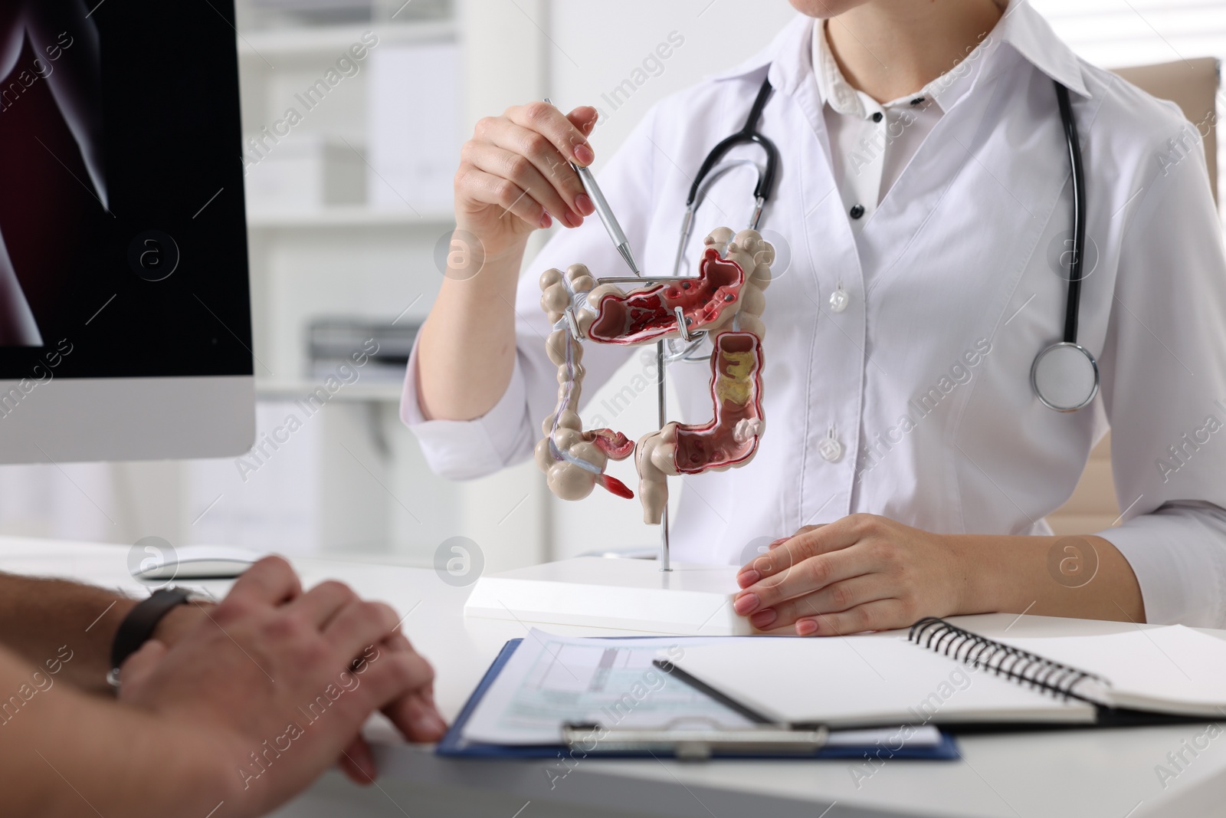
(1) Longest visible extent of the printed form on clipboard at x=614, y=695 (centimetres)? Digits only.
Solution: 26.5
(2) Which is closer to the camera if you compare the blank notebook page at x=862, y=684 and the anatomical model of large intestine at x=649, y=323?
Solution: blank notebook page
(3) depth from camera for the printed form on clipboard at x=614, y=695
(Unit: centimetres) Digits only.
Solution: 84.4
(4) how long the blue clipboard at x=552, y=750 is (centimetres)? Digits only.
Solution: 26.1
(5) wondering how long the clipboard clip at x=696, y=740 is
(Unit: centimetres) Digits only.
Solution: 13.6
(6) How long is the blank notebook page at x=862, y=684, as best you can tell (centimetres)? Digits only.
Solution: 24.0
